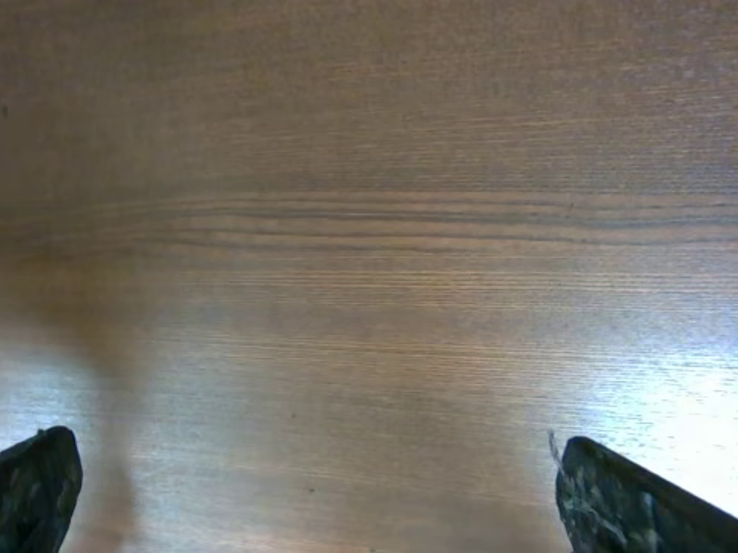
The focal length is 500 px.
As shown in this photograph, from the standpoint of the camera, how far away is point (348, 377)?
34.3 centimetres

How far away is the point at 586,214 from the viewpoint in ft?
0.962

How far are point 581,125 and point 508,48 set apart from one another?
0.191 ft

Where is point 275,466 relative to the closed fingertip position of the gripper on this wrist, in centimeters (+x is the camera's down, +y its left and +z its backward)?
(10.9, 6.2, -27.7)

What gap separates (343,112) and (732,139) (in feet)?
0.676

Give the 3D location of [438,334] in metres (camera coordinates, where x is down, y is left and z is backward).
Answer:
(0.037, -0.044, -0.325)

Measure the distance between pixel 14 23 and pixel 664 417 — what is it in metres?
0.491

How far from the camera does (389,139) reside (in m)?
0.299

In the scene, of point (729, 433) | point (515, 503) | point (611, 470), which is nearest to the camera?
point (611, 470)

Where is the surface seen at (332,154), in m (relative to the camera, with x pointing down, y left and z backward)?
(-0.075, 0.023, -0.306)

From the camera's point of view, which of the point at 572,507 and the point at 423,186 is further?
the point at 423,186

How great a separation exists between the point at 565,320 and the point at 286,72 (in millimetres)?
224

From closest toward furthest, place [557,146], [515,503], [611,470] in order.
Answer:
[611,470] → [557,146] → [515,503]

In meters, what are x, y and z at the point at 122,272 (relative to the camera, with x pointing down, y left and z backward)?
(-0.003, 0.181, -0.350)

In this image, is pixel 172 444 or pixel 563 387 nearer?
pixel 563 387

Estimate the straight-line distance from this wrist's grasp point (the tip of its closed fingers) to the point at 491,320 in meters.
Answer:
0.238

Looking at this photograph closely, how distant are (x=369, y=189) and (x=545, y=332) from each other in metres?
0.138

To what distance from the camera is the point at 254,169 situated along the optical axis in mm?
316

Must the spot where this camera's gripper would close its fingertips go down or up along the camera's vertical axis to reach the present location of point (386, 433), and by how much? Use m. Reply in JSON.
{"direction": "down", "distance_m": 0.075}

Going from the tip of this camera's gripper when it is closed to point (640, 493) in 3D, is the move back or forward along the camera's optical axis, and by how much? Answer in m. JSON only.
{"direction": "back", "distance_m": 0.019}

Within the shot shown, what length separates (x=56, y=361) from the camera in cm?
38.0

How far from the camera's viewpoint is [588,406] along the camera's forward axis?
32.2 cm

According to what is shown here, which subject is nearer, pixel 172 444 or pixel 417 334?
pixel 417 334

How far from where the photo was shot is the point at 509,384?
326 millimetres

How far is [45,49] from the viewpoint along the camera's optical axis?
31.7 centimetres

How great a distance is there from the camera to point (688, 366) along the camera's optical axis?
0.306 metres

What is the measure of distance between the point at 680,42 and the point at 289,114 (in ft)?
0.691
